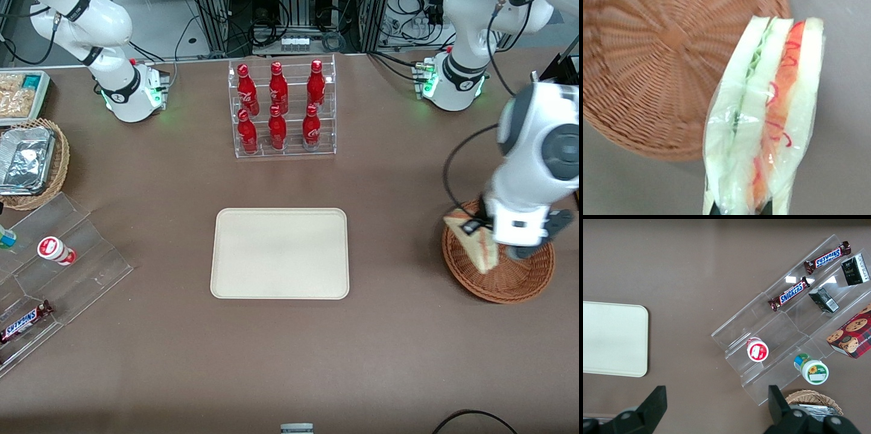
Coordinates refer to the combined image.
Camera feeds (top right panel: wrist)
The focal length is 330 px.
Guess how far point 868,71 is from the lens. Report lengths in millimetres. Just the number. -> 385
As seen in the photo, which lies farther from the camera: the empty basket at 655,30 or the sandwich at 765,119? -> empty basket
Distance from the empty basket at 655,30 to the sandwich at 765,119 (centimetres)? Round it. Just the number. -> 32
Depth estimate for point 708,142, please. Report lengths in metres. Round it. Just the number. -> 0.16
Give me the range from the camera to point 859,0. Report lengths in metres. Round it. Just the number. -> 0.37
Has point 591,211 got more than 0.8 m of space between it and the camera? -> No
